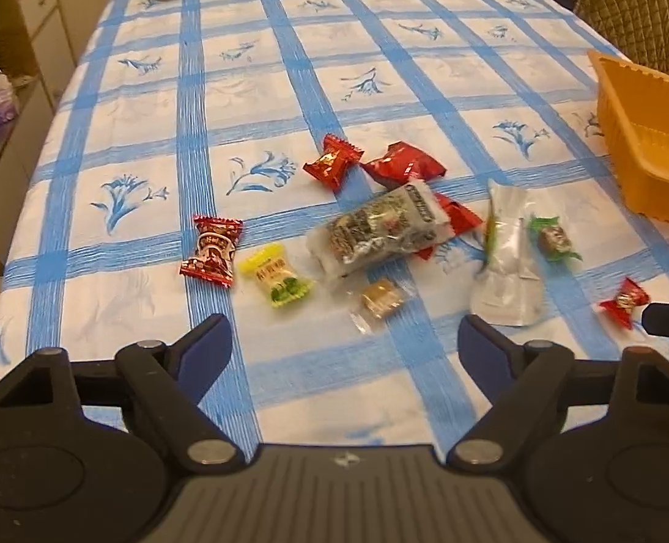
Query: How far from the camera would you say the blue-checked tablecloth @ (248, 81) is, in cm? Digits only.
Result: 43.7
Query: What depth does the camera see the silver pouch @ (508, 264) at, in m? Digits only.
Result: 0.286
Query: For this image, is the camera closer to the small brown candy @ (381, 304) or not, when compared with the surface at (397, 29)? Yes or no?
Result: yes
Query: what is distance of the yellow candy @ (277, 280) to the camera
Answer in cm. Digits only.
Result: 28.4
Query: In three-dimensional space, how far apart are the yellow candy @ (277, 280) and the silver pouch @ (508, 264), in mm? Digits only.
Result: 150
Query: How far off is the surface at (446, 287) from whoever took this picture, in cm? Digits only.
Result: 29.8
